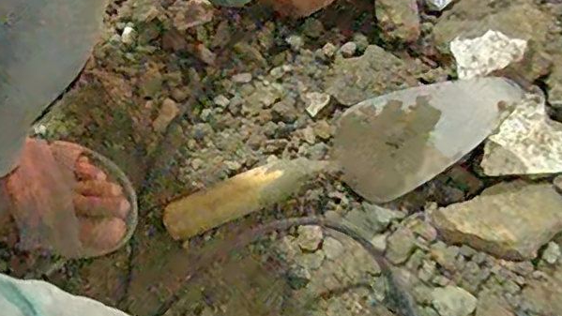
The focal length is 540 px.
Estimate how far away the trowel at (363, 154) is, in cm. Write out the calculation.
Edge pixels: (184, 239), (506, 79)
Real size ~ 31.2 cm
Size in pixels = sqrt((506 - 184)**2 + (239 - 79)**2) = 360 px
Depth = focal length * real size / size in pixels = 540 * 31.2 / 360 = 46.8 cm
